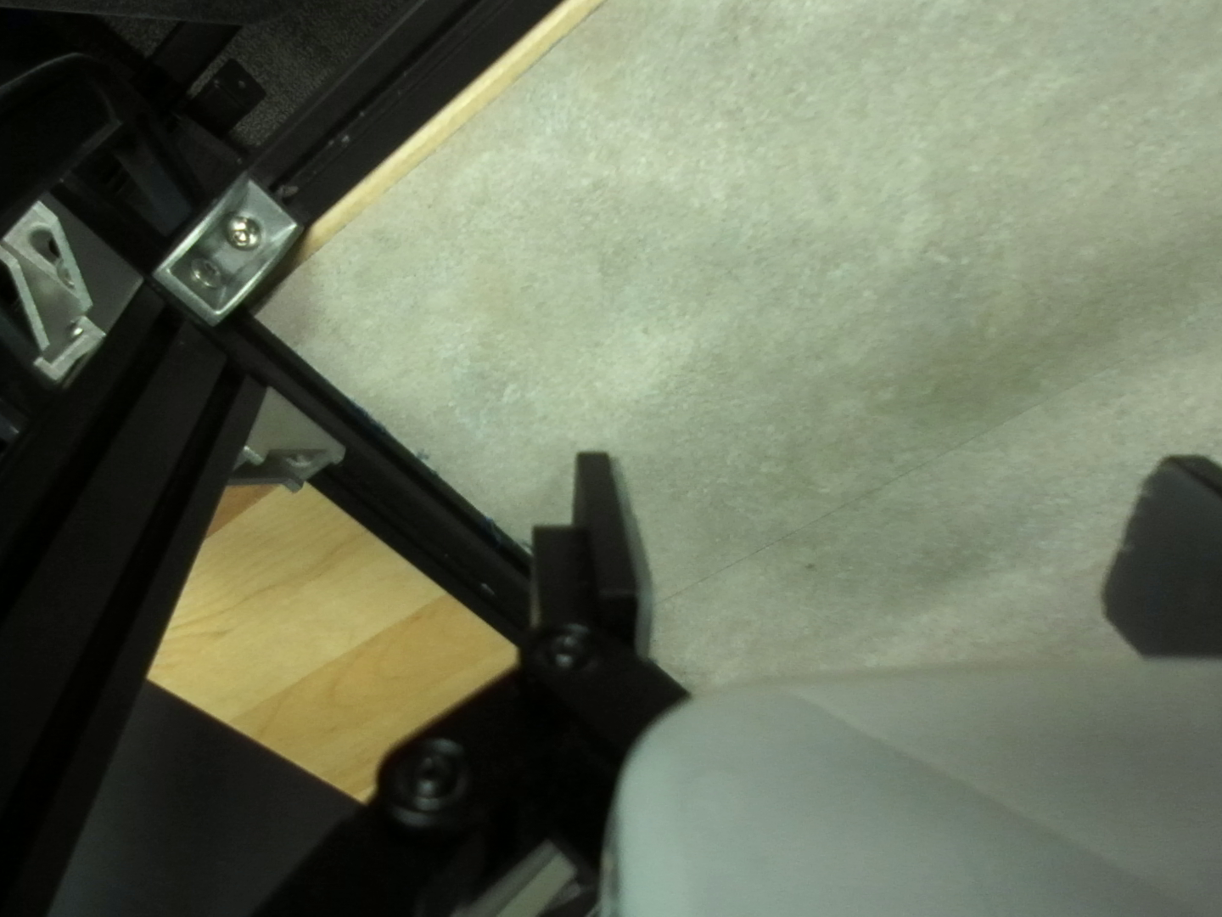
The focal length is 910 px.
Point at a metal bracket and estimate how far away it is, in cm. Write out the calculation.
Position in the image: (240, 237)
Endpoints: (183, 300), (276, 201)
Span in the image = sqrt((276 - 183)^2 + (300 - 201)^2) = 136 px
Physical span: about 3.4 cm
Distance from the camera = focal length * physical span / span in the image = 910 * 3.4 / 136 = 22.8 cm
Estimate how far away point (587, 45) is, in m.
0.205
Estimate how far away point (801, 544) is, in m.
0.302
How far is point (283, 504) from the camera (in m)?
0.295
